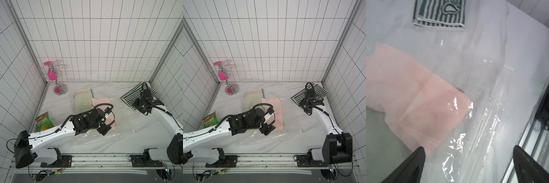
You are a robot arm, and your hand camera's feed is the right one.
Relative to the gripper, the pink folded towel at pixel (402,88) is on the left.
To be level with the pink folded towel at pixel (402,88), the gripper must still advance 17.6 cm.
